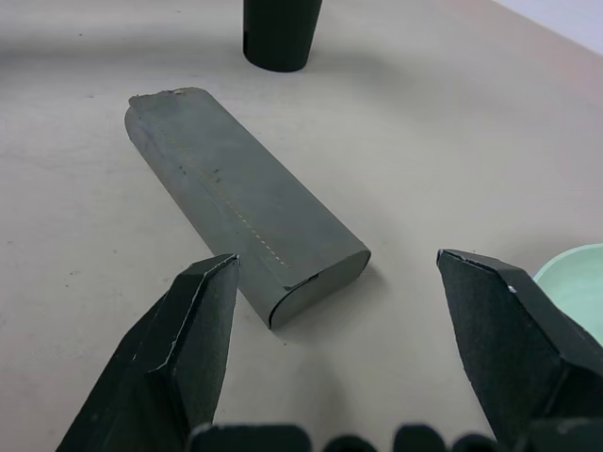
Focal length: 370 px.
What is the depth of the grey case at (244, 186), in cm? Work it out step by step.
Actual size ≈ 4.9 cm
Opposite edges: (193, 224), (278, 163)
Apparent size = √((278 - 193)² + (224 - 163)²) = 105 px
Depth = focal length × actual size / apparent size = 370 × 4.9 / 105 = 17.3 cm
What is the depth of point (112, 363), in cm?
6.1
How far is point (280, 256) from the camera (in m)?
0.139
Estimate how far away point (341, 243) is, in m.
0.151
